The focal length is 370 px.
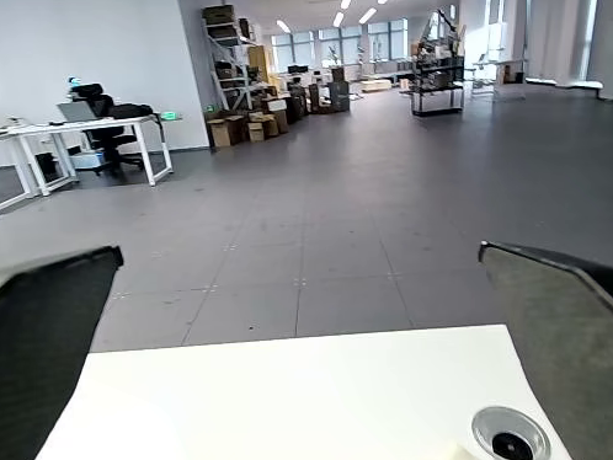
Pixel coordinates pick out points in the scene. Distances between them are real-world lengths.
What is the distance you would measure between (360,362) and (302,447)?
12.4 centimetres

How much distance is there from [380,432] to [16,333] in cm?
34.3

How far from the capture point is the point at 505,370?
38.6cm

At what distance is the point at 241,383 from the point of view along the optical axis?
42.1cm

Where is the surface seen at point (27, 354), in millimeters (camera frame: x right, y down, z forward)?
(-46, 21, 64)

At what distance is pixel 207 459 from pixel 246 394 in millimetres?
79

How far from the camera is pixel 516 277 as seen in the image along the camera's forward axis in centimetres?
7.7

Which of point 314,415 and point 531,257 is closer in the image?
point 531,257

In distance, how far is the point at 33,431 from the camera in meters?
0.064

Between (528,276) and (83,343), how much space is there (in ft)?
0.309

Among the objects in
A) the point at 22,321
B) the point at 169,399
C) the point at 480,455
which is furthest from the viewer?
the point at 169,399

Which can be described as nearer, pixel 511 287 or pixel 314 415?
pixel 511 287

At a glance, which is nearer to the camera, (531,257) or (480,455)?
(531,257)

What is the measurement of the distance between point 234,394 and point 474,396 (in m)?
0.253

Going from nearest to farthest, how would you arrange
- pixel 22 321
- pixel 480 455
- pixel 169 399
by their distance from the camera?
1. pixel 22 321
2. pixel 480 455
3. pixel 169 399

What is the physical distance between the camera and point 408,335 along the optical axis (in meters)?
0.460

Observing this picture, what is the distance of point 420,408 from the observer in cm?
35.4

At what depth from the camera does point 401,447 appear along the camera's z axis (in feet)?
1.045

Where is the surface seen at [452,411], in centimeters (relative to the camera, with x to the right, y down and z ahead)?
(14.2, 17.6, 34.7)

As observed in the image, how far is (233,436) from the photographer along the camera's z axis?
1.167 feet

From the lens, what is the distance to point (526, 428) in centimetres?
31.8

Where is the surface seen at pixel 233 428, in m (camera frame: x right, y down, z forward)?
(-0.072, 0.196, 0.364)
